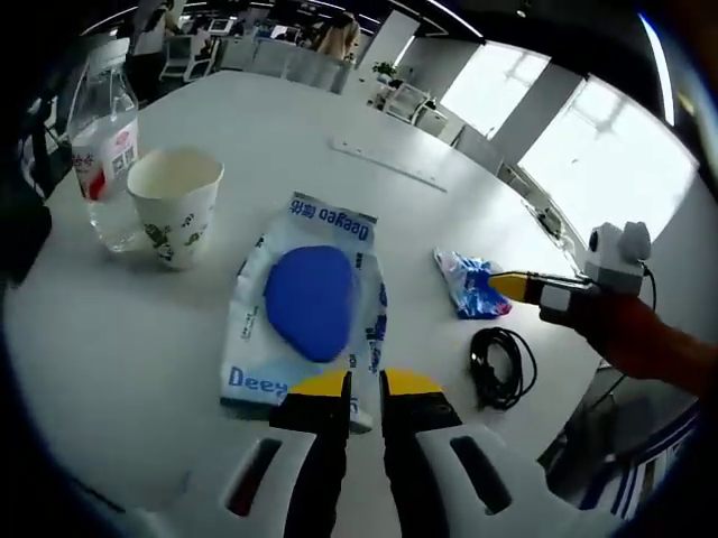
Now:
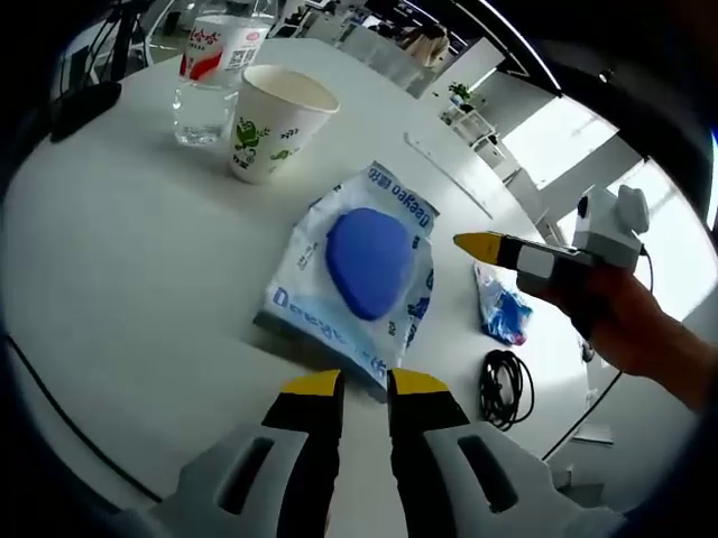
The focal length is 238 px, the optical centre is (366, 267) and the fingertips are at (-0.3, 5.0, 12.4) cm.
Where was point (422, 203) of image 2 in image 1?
[355, 216]
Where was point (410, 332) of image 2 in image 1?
[373, 357]
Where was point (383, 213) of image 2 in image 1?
[314, 246]
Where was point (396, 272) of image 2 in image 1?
[343, 303]
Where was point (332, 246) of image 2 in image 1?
[270, 304]
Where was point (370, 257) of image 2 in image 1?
[311, 299]
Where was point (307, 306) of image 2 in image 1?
[262, 374]
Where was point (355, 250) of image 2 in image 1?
[293, 299]
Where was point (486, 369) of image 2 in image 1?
[472, 355]
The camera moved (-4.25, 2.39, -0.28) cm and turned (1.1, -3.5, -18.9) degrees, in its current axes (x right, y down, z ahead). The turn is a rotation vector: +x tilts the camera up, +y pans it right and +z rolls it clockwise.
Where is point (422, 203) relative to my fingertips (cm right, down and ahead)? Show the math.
In image 1: (355, 216)
Lens distortion: too large to triangulate
Depth by eye ~ 25.6 cm
Right of the camera ~ 6.4 cm
Down from the camera ~ -7.2 cm
From the fingertips = (right, down, depth) - fingertips = (6.4, -7.2, 25.6) - (-0.3, 5.0, 12.4) = (6.7, -12.2, 13.2) cm
Between the fingers? no
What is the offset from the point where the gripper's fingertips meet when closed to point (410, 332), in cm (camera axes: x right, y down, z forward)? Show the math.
In image 1: (373, 357)
Lens distortion: small
Corrected for the turn = (373, 357) rotated by (-1.1, 3.5, 18.9) degrees = (357, 362)
Disparity in x = 357 - 410 = -53 px
Pixels from centre = 357 - 366 = -9 px
Depth = (focal length * move right - pixels from centre * move ahead) / disparity = (238 * (-4.25) - (-9) * (-0.28)) / (-53) = (-1011.5 - 2.52) / (-53) = -1014.02 / (-53) = 19.1 cm
Right of the camera ~ 3.7 cm
Down from the camera ~ 5.4 cm
From the fingertips = (right, down, depth) - fingertips = (3.7, 5.4, 19.1) - (-0.3, 5.0, 12.4) = (4.0, 0.4, 6.7) cm
Between the fingers? no
